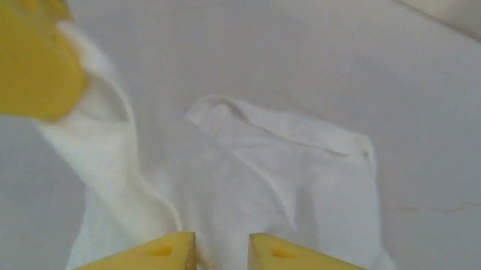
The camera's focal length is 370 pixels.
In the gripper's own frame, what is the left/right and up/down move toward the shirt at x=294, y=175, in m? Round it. 0.07 m right; 0.14 m down
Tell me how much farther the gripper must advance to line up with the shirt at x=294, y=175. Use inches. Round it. 9 in
